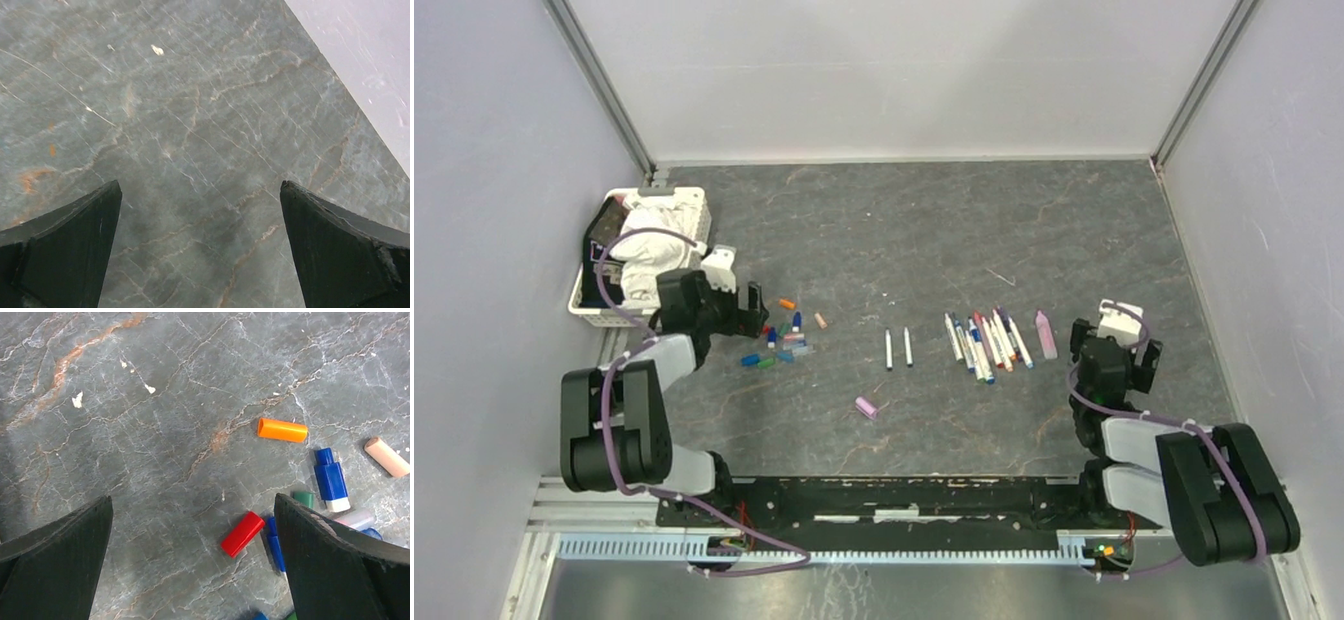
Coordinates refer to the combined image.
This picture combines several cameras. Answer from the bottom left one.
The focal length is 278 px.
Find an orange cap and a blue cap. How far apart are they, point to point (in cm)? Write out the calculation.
Orange cap: at (283, 429), depth ≈ 17.9 cm
Blue cap: at (331, 478), depth ≈ 17.7 cm
Difference in the image plane ≈ 4.4 cm
Depth difference = 17.9 − 17.7 = 0.2 cm
Total distance = √(difference in the image plane² + depth difference²) = √(4.4² + 0.2²) = 4.4 cm
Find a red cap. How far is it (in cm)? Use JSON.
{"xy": [242, 533], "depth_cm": 17.3}
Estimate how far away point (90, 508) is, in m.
0.120
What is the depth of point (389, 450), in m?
0.183
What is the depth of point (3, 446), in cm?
17.4
